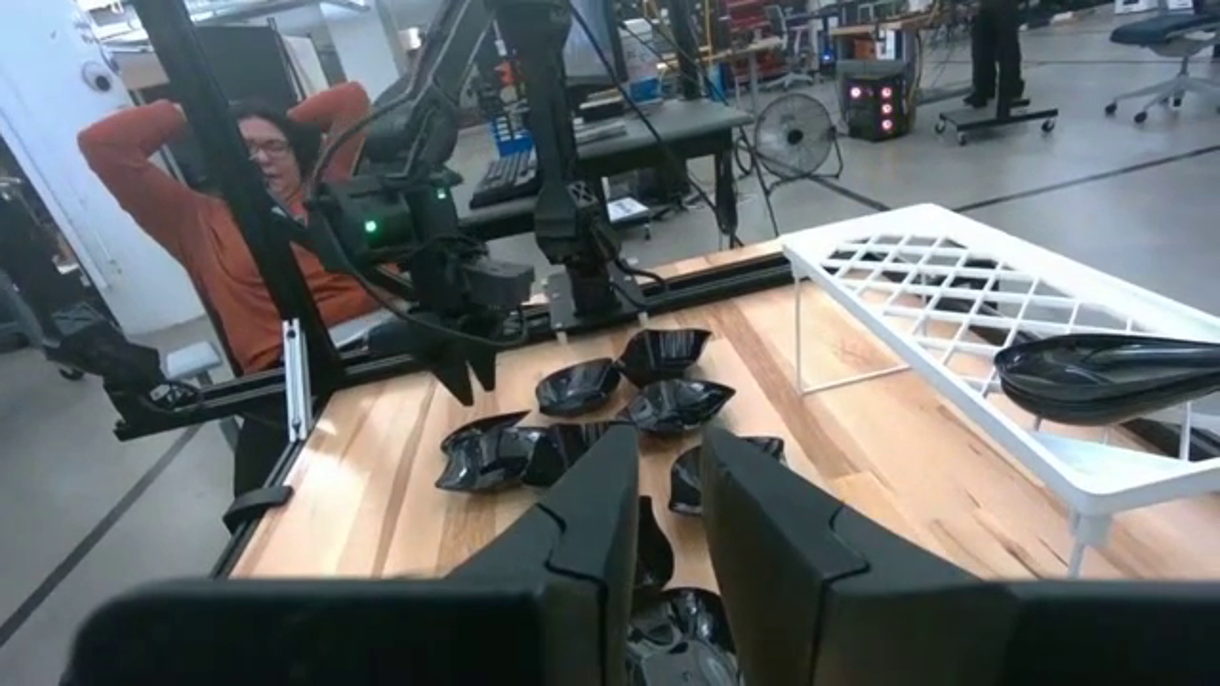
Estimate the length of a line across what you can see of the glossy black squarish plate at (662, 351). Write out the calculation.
Actual size ≈ 9.3 cm
Edge pixels: (618, 359), (700, 355)
Size in the image = √((700 - 618)² + (359 - 355)²) = 82 px
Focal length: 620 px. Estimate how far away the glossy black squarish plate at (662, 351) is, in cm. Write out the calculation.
Distance from the camera = focal length × actual size / size in the image = 620 × 9.3 / 82 = 70.3 cm
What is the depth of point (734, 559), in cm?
8.7
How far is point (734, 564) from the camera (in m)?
0.087
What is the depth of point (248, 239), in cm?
71.1
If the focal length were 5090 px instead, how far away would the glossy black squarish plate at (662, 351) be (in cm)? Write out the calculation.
Distance from the camera = focal length × actual size / size in the image = 5090 × 9.3 / 82 = 577.3 cm
